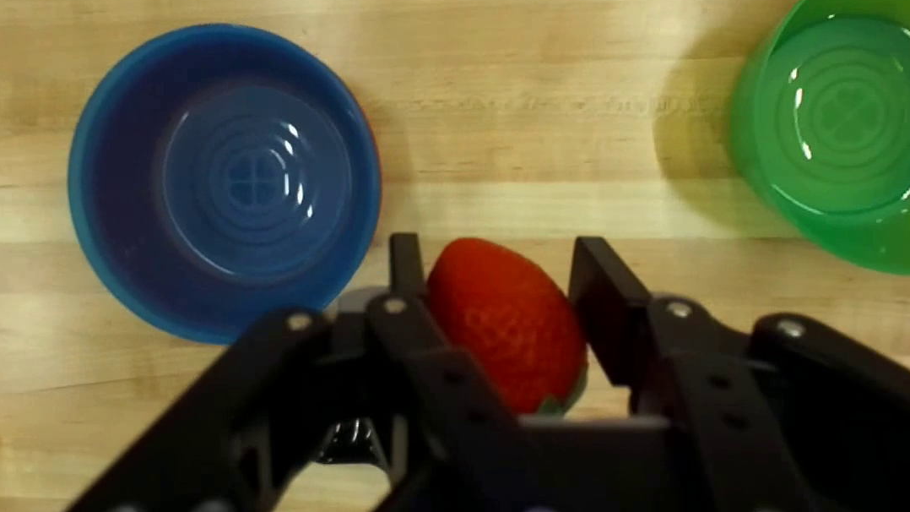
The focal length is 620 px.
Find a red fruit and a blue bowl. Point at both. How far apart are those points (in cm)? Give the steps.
Red fruit: at (501, 306), depth: about 15.1 cm
Blue bowl: at (226, 190), depth: about 27.5 cm
Gap in the image plane: about 10.5 cm
Depth gap = 27.5 - 15.1 = 12.4 cm
Distance = sqrt(gap in the image plane^2 + depth gap^2) = sqrt(10.5^2 + 12.4^2) = 16.2 cm
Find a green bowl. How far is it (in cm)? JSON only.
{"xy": [831, 103], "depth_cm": 26.4}
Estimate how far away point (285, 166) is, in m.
0.270
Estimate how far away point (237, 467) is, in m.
0.086
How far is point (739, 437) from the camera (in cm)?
8.2
